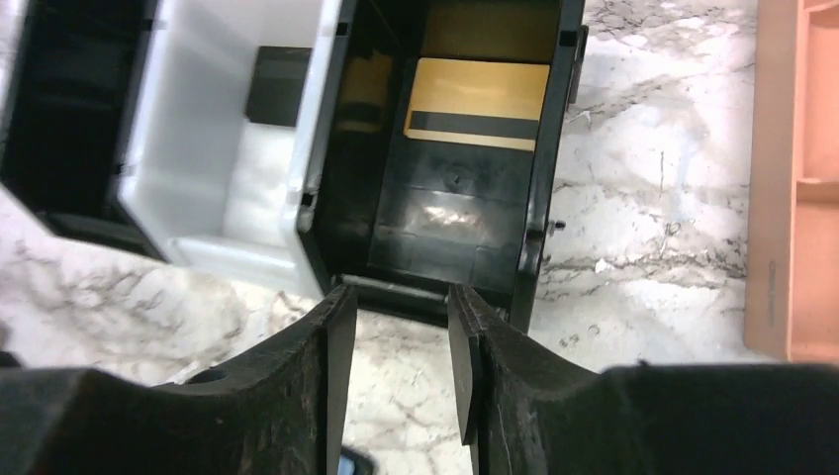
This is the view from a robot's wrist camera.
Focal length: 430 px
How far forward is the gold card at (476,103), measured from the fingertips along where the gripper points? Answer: 6.3in
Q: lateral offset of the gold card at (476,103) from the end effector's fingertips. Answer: right by 1.7in
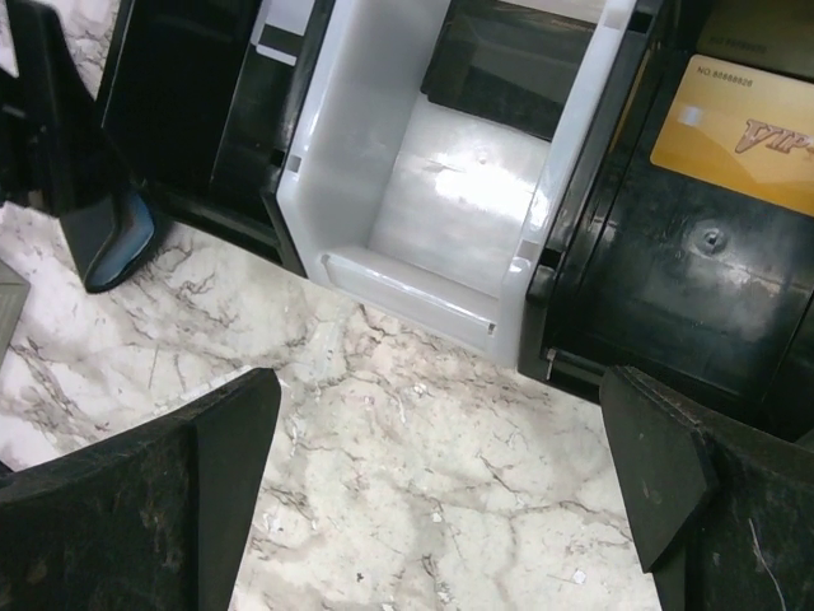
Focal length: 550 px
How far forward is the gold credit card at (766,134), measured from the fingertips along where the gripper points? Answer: 5.4in
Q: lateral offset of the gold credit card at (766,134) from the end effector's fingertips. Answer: right by 5.7in
